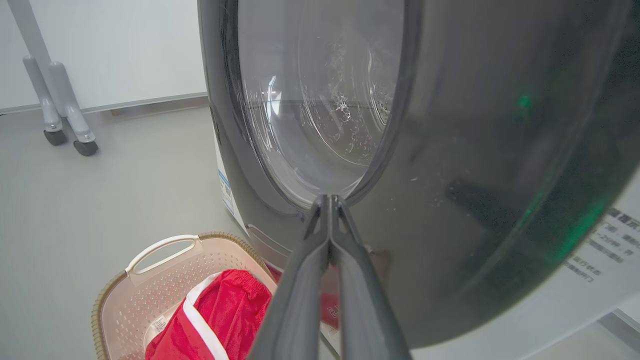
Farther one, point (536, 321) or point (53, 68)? Point (53, 68)
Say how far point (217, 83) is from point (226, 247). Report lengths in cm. 27.3 centimetres
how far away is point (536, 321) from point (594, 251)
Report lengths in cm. 6.4 centimetres
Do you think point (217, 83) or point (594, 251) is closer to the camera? Point (594, 251)
